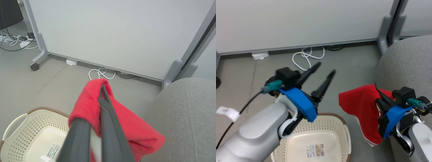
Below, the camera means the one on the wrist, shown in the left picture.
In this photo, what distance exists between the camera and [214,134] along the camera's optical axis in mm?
223

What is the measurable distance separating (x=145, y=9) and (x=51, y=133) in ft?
2.43

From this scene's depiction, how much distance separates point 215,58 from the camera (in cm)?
56.5

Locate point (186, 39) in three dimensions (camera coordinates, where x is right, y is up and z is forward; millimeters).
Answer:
(379, 201, 554)

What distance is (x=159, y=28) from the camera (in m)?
0.56

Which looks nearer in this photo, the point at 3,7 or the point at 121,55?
the point at 121,55

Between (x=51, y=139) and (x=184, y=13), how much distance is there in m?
0.82

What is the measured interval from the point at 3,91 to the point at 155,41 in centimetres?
100.2

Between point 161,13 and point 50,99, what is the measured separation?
753 millimetres

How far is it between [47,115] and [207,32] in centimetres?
80.5

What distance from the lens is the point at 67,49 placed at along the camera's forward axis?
81.8 cm

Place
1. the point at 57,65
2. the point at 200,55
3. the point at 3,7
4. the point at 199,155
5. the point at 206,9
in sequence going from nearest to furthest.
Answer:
the point at 199,155 → the point at 206,9 → the point at 200,55 → the point at 57,65 → the point at 3,7

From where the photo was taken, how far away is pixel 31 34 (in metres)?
1.18

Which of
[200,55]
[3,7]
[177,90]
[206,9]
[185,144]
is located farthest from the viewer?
[3,7]

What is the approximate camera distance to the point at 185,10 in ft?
1.58

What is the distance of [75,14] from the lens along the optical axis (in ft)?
2.06

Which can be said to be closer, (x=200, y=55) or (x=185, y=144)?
(x=185, y=144)

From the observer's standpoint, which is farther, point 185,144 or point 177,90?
point 177,90

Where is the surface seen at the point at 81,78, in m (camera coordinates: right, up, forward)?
(-0.199, 0.021, 0.812)

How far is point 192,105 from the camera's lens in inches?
11.31

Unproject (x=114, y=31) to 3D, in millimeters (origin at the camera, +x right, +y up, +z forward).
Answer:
(35, 284, 629)

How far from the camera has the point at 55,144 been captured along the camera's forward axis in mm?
474

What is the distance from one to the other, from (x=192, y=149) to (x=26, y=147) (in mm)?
589
